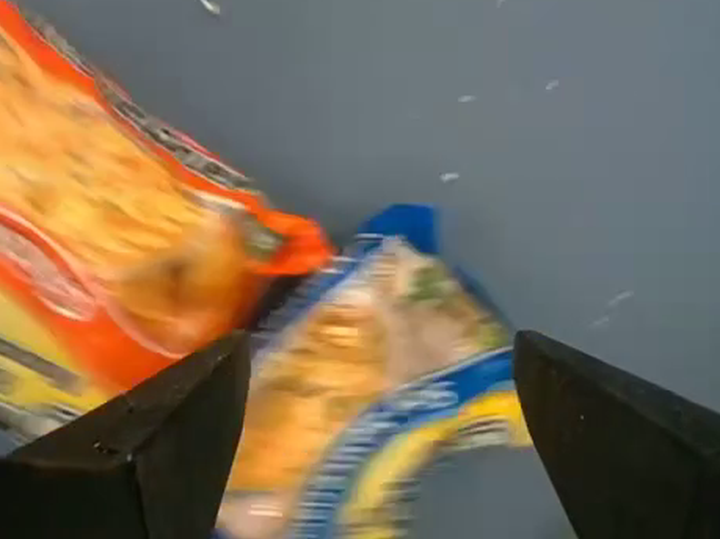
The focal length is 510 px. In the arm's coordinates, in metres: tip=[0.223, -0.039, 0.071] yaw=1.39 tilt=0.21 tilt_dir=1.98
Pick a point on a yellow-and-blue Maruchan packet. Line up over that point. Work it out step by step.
Yellow-and-blue Maruchan packet: at (380, 337)
Where the gripper would land: (351, 302)
Offset right in the picture ≈ 0.008 m
Offset up in the picture ≈ -0.011 m
Picture right, in the arm's axes = (cos(yaw), sin(yaw)) = (cos(1.39), sin(1.39)) = (0.180, 0.984)
Picture up, in the arm's axes = (-sin(yaw), cos(yaw)) = (-0.984, 0.180)
Move = offset right × picture right + offset up × picture up = 0.008 × (0.180, 0.984) + (-0.011) × (-0.984, 0.180) = (0.012, 0.006) m
New position = tip + move = (0.223, -0.039) + (0.012, 0.006) = (0.235, -0.033) m
Distance to move = √(0.012² + 0.006²) = 0.013 m
Already lined up (within 0.02 m)? 0.013 < 0.02, so yes
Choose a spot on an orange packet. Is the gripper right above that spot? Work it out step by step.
Orange packet: at (35, 212)
Where the gripper would land: (351, 302)
Offset right in the picture ≈ -0.079 m
Offset up in the picture ≈ 0.027 m
Picture right, in the arm's axes = (cos(yaw), sin(yaw)) = (cos(1.39), sin(1.39)) = (0.180, 0.984)
Picture up, in the arm's axes = (-sin(yaw), cos(yaw)) = (-0.984, 0.180)
Move = offset right × picture right + offset up × picture up = -0.079 × (0.180, 0.984) + 0.027 × (-0.984, 0.180) = (-0.041, -0.073) m
New position = tip + move = (0.223, -0.039) + (-0.041, -0.073) = (0.182, -0.112) m
Distance to move = √((-0.041)² + (-0.073)²) = 0.084 m
Lined up (within 0.02 m)? 0.084 ≥ 0.02, so no
